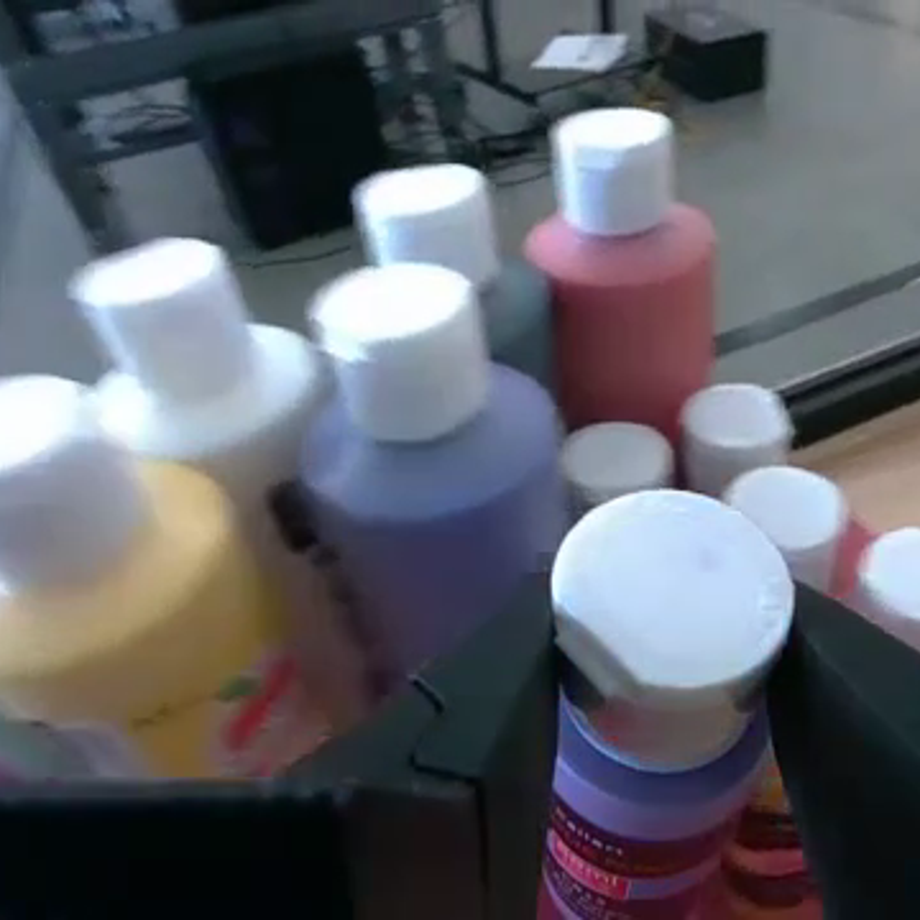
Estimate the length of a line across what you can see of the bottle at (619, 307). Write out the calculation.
Actual size ≈ 7.7 cm
Opposite edges: (619, 111), (619, 420)
Size in pixels = 420 − 111 = 309 px
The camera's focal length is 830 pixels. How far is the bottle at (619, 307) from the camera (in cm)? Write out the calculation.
Distance = focal length × actual size / size in pixels = 830 × 7.7 / 309 = 20.7 cm
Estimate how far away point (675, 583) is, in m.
0.092
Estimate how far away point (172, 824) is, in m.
0.036
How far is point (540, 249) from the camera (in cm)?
21.2
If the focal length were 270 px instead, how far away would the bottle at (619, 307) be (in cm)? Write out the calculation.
Distance = focal length × actual size / size in pixels = 270 × 7.7 / 309 = 6.7 cm
